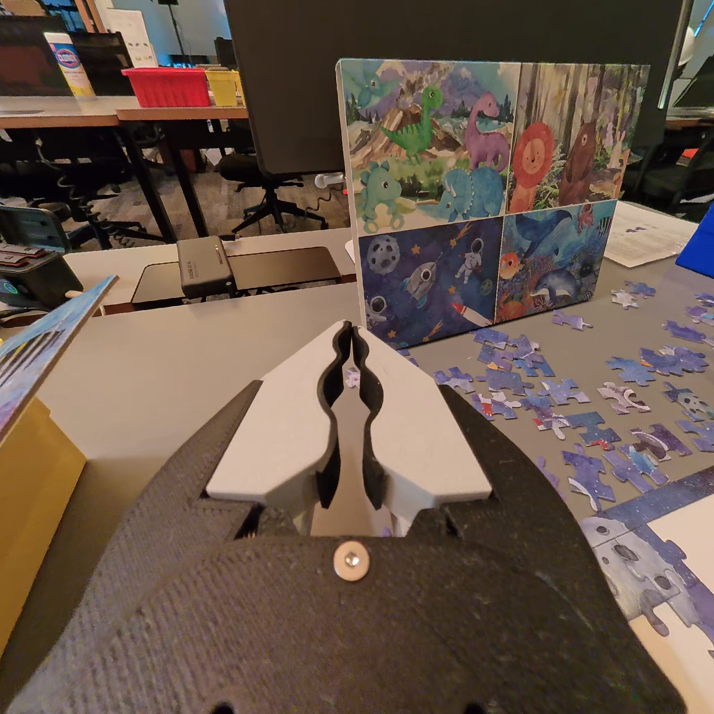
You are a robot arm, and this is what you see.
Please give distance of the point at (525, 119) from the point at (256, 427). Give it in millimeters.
331
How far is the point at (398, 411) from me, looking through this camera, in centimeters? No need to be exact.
9
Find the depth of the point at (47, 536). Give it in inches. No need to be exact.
7
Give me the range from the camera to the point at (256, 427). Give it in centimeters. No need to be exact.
8
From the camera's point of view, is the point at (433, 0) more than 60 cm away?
nope
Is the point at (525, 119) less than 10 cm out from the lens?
nope
